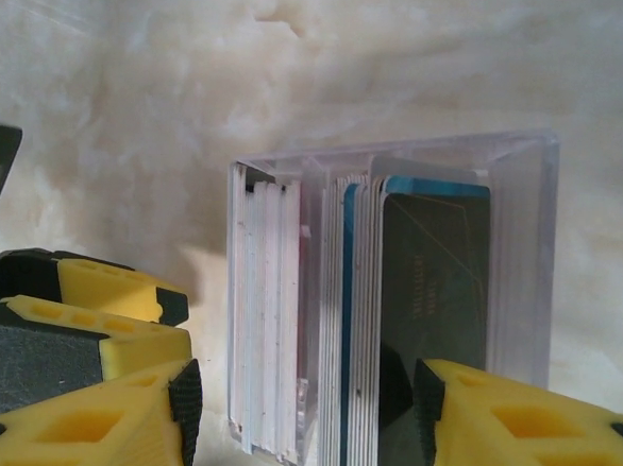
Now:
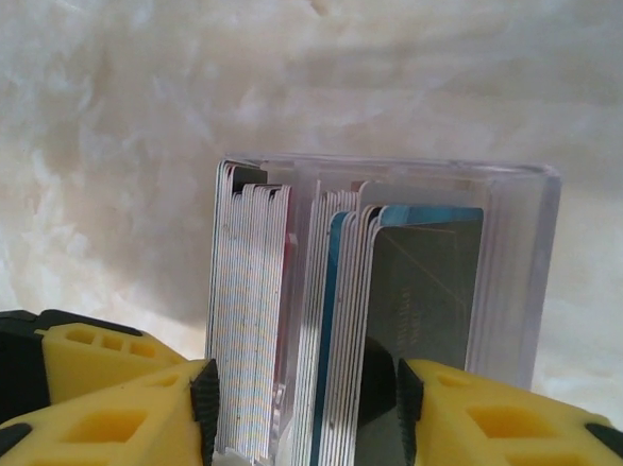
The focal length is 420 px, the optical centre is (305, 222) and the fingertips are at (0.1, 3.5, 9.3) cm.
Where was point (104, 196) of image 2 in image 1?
[102, 209]
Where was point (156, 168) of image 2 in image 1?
[150, 181]
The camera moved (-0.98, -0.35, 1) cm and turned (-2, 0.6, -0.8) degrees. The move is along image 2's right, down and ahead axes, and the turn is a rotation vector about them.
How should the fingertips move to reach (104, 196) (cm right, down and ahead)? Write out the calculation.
Match in image 1: (102, 209)
Lens distortion: small
Without the rotation = (102, 209) rotated by (2, -0.6, 0.8) degrees = (96, 191)
Disparity in x = 96 − 104 = -8 px, too small to triangulate
Depth ≈ 24.1 cm
Right of the camera = (x − centre x) × depth / focal length = (104 − 305) × 24.1 / 420 = -11.5 cm
Down from the camera = (y − centre y) × depth / focal length = (196 − 222) × 24.1 / 420 = -1.5 cm
Offset = (right, down, depth) − fingertips = (-11.5, -1.5, 24.1) − (0.1, 3.5, 9.3) = (-11.6, -5.0, 14.8) cm
Between the fingers? no
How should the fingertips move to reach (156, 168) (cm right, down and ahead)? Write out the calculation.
Match in image 1: (150, 181)
Lens distortion: small
Without the rotation = (150, 181) rotated by (2, -0.6, 0.8) degrees = (145, 164)
Disparity in x = 145 − 156 = -11 px
Pixels from centre = 145 − 305 = -160 px
Depth = (focal length × move right − pixels from centre × move ahead) / disparity = (420 × (-0.98) − (-160) × 1) / (-11) = (-411.6 − (-160)) / (-11) = -251.6 / (-11) = 22.9 cm
Right of the camera = (x − centre x) × depth / focal length = (156 − 305) × 22.9 / 420 = -8.1 cm
Down from the camera = (y − centre y) × depth / focal length = (168 − 222) × 22.9 / 420 = -2.9 cm
Offset = (right, down, depth) − fingertips = (-8.1, -2.9, 22.9) − (0.1, 3.5, 9.3) = (-8.2, -6.4, 13.6) cm
Between the fingers? no
